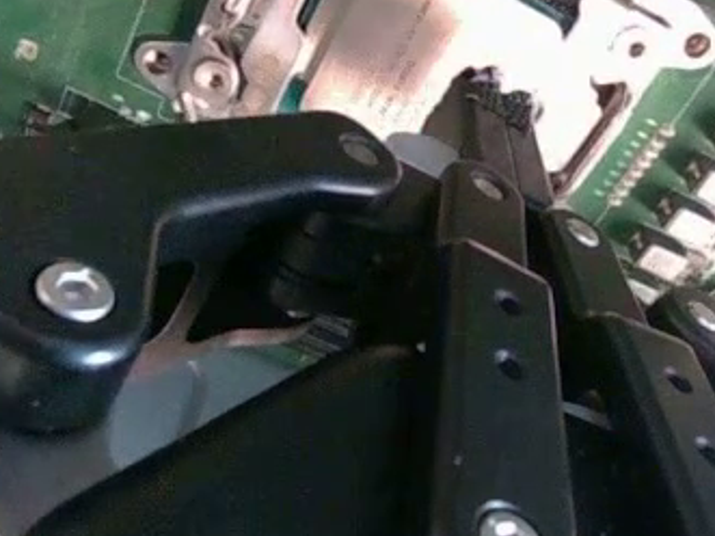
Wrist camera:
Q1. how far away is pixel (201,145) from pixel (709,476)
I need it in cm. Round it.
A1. about 6 centimetres

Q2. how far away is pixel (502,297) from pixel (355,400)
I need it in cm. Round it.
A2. about 2 centimetres

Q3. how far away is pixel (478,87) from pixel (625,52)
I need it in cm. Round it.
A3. about 3 centimetres

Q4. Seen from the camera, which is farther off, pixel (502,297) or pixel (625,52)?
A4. pixel (625,52)

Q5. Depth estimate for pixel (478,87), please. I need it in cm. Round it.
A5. about 16 centimetres

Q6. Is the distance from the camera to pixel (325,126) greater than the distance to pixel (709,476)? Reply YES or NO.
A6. YES

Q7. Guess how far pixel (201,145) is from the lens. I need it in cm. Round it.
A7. about 10 centimetres

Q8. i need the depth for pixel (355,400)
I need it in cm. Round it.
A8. about 8 centimetres

